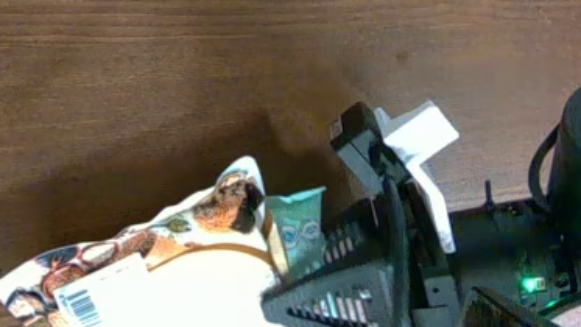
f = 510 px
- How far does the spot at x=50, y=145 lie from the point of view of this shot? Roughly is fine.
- 27 centimeters
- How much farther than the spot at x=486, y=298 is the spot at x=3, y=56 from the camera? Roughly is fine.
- 16 centimeters
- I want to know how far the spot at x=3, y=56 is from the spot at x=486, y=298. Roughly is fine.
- 26 centimeters
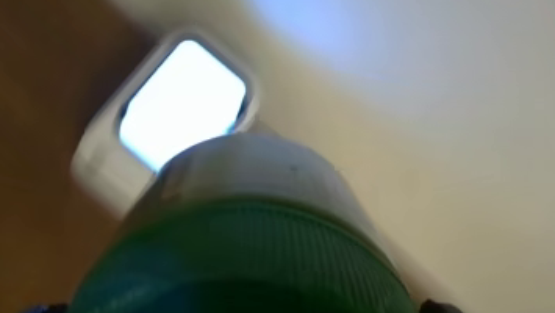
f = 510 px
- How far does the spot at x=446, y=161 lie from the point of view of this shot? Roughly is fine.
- 40 centimeters
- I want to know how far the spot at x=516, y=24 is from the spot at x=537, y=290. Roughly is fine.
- 25 centimeters
